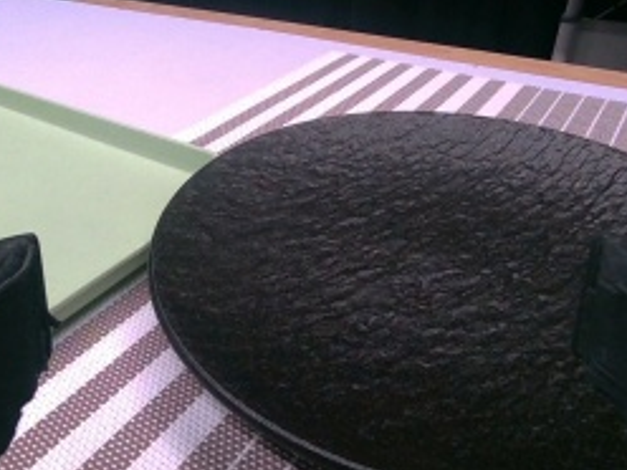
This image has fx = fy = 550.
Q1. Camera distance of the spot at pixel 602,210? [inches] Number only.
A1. 9.0

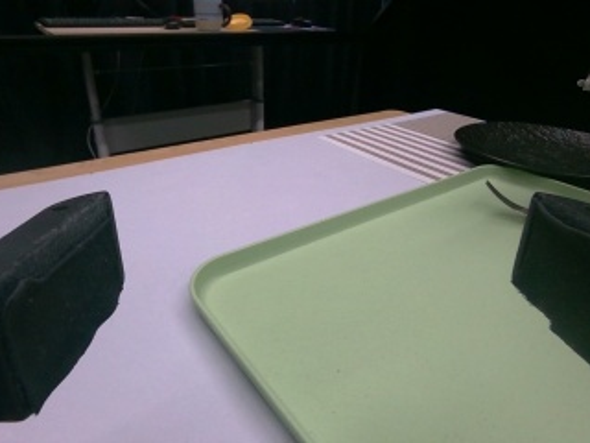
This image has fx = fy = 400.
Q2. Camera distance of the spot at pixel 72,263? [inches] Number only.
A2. 2.8

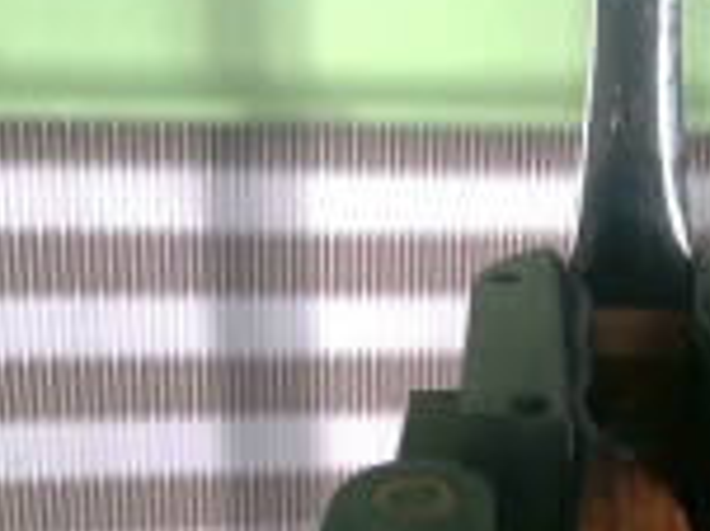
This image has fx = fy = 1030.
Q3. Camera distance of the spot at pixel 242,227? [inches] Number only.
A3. 7.3

